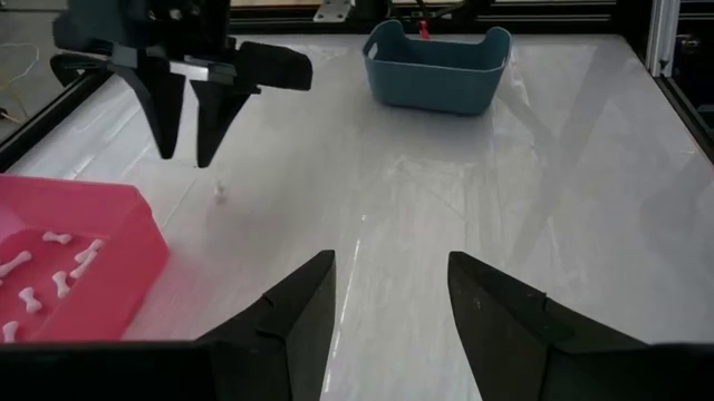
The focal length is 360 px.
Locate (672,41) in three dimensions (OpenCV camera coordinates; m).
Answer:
(0.372, -0.194, 0.427)

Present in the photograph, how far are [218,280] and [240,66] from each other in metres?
0.16

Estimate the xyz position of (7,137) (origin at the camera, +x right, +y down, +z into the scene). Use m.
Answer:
(-0.404, -0.076, 0.409)

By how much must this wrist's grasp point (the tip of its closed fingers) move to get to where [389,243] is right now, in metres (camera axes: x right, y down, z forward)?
(0.014, 0.014, 0.189)

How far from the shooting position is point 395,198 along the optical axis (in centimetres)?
32.9

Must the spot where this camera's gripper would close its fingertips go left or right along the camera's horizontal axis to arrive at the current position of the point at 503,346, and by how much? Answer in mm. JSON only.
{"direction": "right", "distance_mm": 19}

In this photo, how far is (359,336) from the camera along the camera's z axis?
250 millimetres

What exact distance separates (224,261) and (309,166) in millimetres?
124

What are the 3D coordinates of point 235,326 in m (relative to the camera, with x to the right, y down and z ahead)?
(-0.021, 0.021, 0.062)

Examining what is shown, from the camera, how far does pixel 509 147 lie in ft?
1.19

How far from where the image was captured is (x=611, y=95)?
0.41 metres

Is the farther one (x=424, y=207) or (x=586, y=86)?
(x=586, y=86)

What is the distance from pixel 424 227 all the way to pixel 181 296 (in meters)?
0.20

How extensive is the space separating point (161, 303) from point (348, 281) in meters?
0.15

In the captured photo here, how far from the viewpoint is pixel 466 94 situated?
37.4 cm

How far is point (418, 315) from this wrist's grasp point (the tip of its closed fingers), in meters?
0.16

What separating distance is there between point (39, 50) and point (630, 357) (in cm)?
361.9

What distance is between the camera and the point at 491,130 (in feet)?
1.25

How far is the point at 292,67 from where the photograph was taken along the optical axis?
0.26 m

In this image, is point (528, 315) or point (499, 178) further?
point (499, 178)

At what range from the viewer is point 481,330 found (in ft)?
0.27

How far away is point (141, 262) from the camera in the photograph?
10.61 inches

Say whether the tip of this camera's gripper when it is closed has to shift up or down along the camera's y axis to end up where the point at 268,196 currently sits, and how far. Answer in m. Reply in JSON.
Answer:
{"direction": "up", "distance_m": 0.026}

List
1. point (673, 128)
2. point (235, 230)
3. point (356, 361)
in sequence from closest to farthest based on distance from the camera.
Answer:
point (356, 361)
point (235, 230)
point (673, 128)

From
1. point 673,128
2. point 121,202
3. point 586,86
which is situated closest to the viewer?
point 121,202

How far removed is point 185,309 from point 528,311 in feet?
0.88
